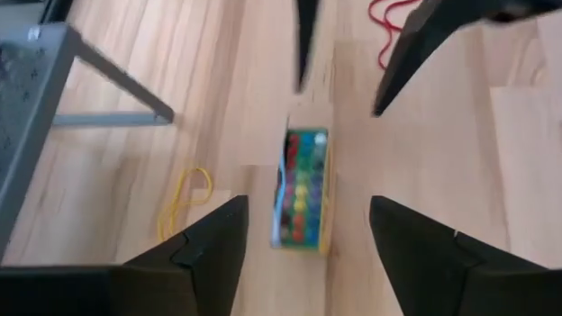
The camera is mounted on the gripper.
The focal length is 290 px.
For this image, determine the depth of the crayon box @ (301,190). 166 mm.
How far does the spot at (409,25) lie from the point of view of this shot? 174 mm.
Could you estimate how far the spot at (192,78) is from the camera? It's about 336 mm away.
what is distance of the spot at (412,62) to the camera Looks like 163 mm.
